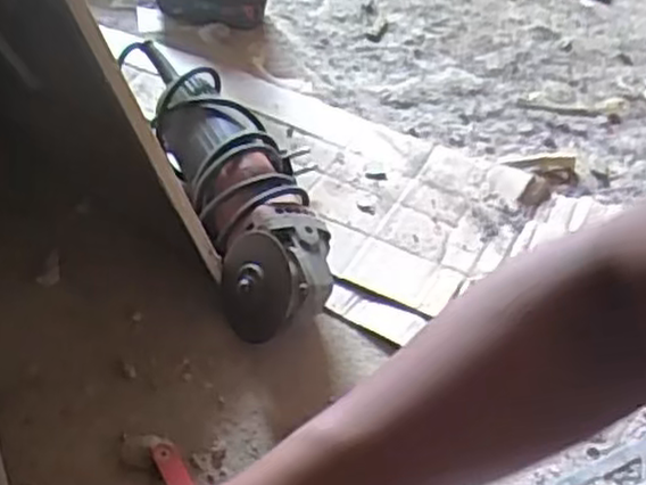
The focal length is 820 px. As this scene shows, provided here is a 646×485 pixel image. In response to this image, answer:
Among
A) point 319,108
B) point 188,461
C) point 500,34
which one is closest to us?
point 188,461

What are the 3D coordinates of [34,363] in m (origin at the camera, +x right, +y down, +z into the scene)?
(-0.199, 0.083, 0.545)

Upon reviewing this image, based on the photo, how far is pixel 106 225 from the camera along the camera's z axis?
2.172ft

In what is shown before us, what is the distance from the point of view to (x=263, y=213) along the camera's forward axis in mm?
580

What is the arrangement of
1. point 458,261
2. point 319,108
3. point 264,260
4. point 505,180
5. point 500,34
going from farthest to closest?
1. point 500,34
2. point 319,108
3. point 505,180
4. point 458,261
5. point 264,260

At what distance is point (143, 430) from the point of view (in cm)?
51.6

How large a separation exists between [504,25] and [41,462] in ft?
2.458

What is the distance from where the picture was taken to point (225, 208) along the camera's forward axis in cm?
60.7

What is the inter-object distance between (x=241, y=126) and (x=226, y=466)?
28.2 centimetres

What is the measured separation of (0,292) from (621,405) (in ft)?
1.415

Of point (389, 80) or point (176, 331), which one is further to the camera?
point (389, 80)

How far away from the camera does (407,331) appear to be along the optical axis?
24.29 inches

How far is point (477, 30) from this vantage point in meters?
0.987

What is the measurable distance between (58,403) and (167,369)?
0.077 metres

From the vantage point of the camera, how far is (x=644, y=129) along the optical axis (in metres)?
0.871

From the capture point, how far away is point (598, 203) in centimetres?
76.0

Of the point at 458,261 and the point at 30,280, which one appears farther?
the point at 458,261

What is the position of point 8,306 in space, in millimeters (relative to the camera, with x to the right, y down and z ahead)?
(-228, 47, 575)

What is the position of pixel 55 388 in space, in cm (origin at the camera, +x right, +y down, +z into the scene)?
(-18.1, 9.8, 53.3)

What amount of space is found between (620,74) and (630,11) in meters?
0.171

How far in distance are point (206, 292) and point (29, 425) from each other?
0.173 metres

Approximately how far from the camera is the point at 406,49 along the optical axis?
94.3 cm

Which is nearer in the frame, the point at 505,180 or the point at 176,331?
the point at 176,331
